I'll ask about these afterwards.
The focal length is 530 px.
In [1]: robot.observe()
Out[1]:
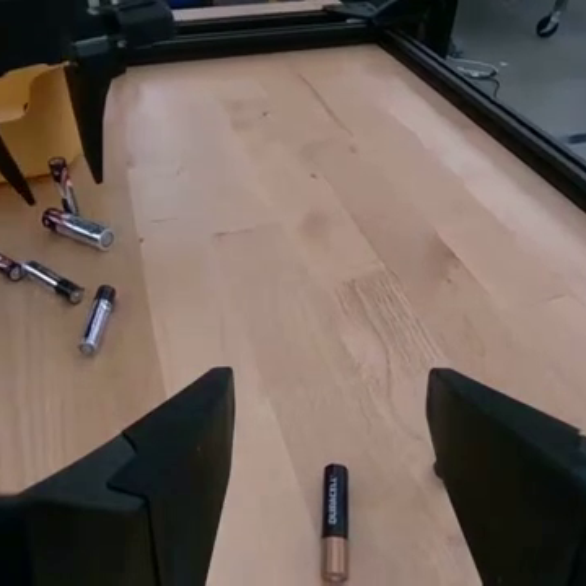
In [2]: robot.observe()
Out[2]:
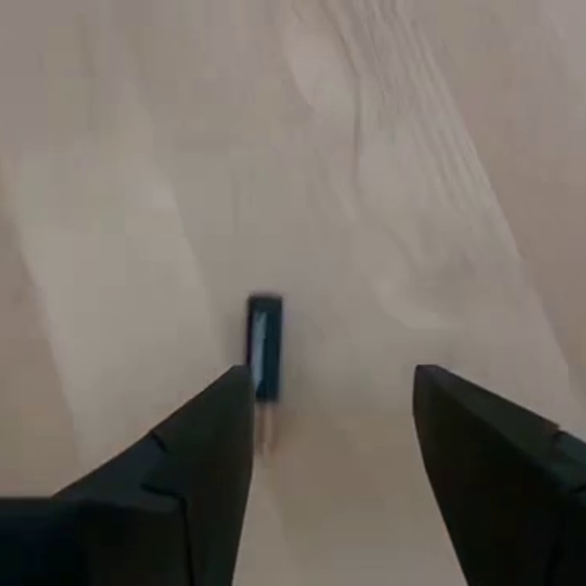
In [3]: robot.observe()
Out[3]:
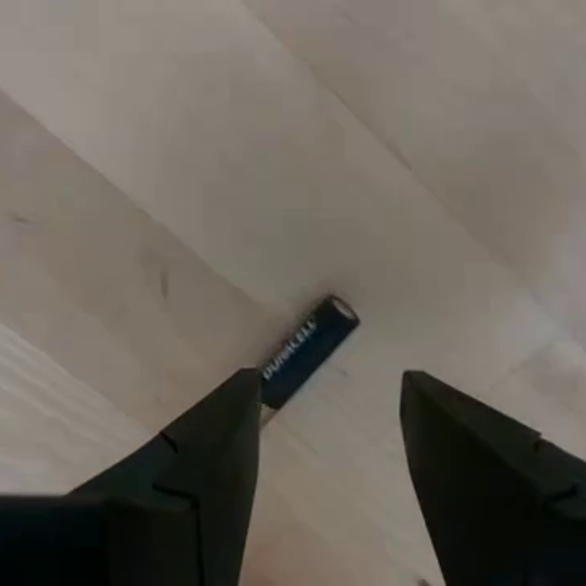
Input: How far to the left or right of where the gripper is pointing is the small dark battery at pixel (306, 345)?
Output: left: 0.5 centimetres
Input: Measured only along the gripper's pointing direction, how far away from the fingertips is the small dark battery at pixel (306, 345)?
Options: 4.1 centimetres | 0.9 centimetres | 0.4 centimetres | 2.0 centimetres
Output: 2.0 centimetres
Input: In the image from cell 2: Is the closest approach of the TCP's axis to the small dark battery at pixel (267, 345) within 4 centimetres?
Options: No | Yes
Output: Yes
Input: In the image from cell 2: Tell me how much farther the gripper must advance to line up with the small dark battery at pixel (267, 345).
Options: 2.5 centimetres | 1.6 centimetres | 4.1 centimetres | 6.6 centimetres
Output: 4.1 centimetres
